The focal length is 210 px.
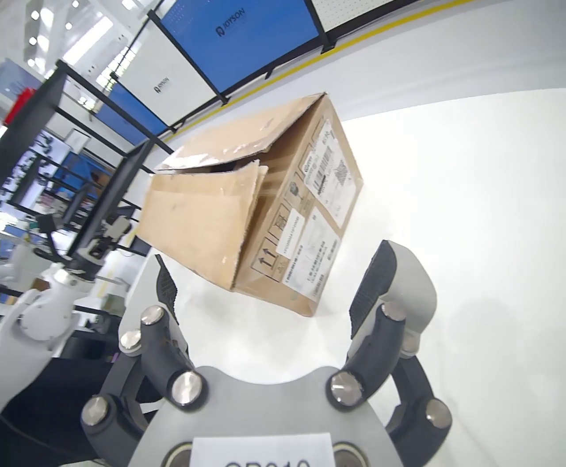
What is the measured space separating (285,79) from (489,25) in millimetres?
1617

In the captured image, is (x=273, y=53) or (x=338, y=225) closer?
(x=338, y=225)

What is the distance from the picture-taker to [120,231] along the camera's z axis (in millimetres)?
411

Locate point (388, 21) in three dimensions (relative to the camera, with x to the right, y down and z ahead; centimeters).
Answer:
(87.2, -168.6, 156.5)

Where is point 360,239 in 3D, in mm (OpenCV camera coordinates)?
(118, 13, 313)

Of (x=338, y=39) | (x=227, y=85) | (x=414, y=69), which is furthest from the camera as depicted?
(x=227, y=85)

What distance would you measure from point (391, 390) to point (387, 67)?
1760mm

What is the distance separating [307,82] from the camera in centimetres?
183.0

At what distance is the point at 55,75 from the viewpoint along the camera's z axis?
563mm

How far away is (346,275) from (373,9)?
2362mm

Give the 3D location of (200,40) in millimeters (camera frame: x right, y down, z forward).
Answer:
(-850, -2053, 2164)

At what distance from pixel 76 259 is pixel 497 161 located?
2.272 feet

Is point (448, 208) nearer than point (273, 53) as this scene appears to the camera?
Yes

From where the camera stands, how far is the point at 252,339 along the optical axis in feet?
1.129

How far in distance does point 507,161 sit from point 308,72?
7.030ft

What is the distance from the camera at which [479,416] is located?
17.2 centimetres

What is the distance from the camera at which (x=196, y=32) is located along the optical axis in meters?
2.098

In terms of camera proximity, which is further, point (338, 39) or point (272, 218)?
point (338, 39)

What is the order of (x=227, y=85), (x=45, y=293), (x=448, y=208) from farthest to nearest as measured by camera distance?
(x=227, y=85) > (x=45, y=293) > (x=448, y=208)

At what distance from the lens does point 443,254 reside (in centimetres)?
24.5

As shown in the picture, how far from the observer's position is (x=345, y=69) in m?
1.592

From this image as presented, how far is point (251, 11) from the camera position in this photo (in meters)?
1.829

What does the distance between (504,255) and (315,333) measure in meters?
0.235
